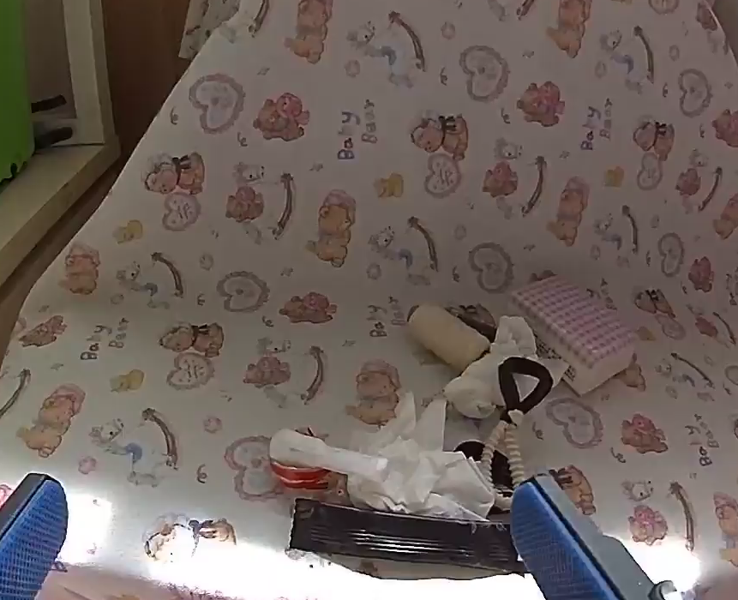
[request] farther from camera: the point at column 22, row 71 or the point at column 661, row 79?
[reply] The point at column 22, row 71
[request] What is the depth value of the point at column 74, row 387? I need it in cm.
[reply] About 24.6 centimeters
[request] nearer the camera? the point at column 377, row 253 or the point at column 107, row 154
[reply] The point at column 377, row 253
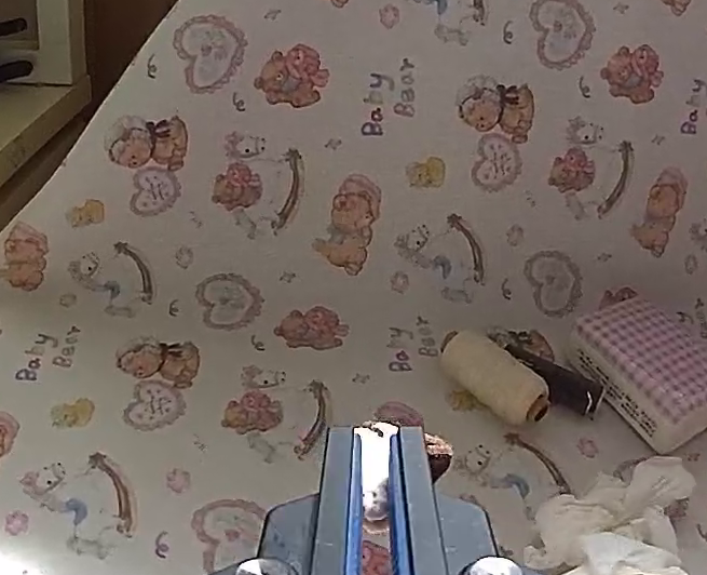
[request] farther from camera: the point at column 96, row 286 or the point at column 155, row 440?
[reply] The point at column 96, row 286
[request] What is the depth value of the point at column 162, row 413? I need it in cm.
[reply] About 26.2 centimeters
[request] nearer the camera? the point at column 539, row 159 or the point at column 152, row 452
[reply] The point at column 152, row 452
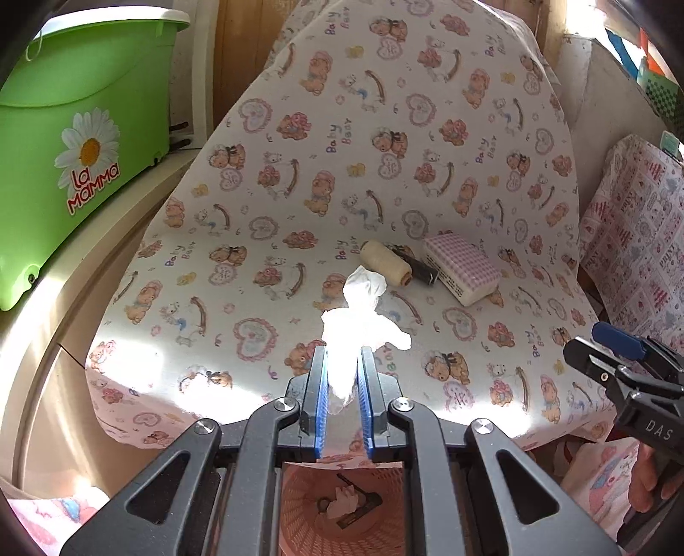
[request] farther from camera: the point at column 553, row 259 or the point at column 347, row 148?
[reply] The point at column 553, row 259
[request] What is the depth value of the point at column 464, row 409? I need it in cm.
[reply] About 15.4 centimeters
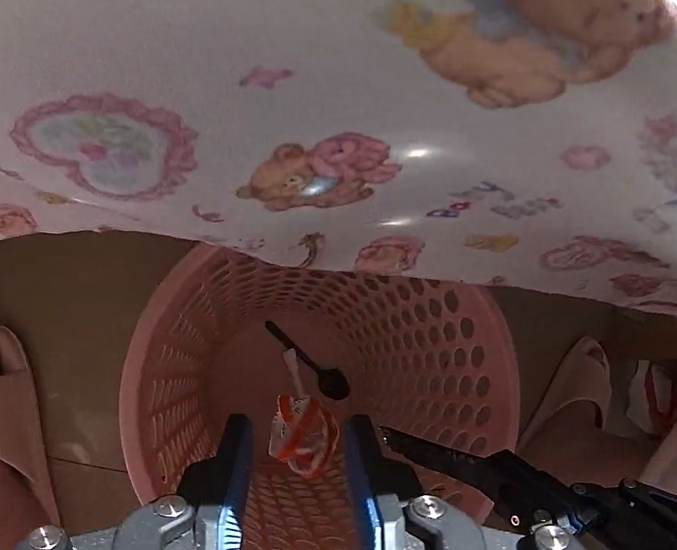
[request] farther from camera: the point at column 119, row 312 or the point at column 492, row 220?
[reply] The point at column 119, row 312
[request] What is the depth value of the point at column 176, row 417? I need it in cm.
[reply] About 27.1 centimeters
